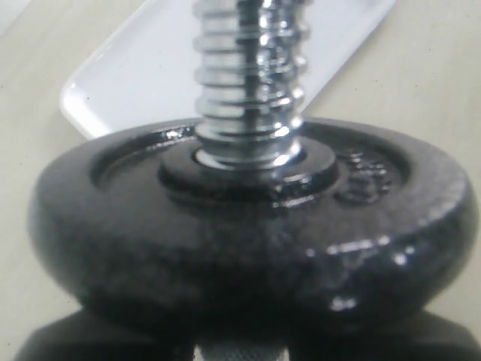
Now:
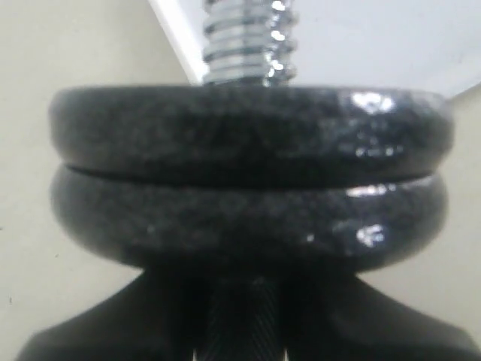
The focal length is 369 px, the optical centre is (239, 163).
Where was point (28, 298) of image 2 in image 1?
out of view
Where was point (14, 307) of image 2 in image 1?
out of view
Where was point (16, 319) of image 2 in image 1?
out of view
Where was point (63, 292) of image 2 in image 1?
out of view
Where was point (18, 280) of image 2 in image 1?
out of view
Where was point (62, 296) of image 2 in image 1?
out of view
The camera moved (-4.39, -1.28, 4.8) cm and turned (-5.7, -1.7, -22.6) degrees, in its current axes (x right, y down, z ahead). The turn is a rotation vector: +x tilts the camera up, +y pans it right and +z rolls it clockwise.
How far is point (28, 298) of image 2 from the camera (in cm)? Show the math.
In image 1: out of view, so can't triangulate
Depth by eye ≈ 23.6 cm
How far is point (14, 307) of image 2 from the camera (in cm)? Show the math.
In image 1: out of view, so can't triangulate
Depth by eye ≈ 23.6 cm
